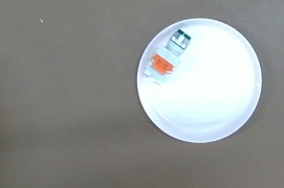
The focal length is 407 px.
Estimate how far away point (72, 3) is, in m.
0.610
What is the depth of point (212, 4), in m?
0.601
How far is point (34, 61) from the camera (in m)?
0.625
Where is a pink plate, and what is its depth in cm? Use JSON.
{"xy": [216, 95], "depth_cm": 61.6}
